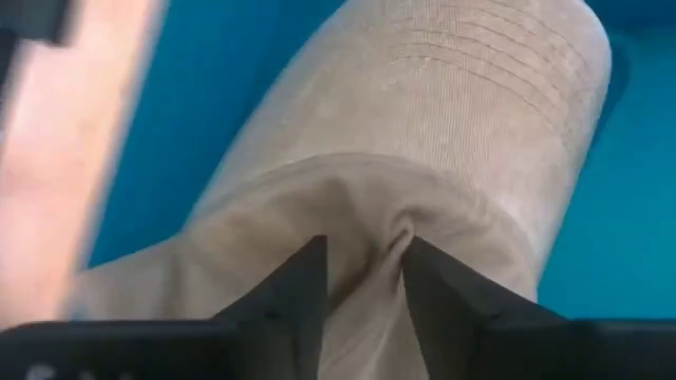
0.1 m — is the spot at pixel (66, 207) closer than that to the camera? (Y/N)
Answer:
N
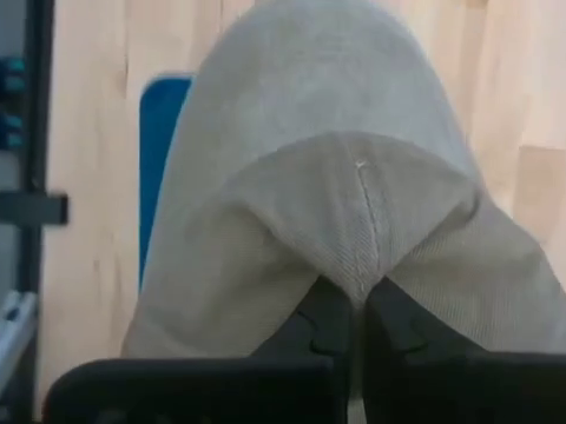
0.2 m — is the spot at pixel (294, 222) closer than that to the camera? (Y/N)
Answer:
Y
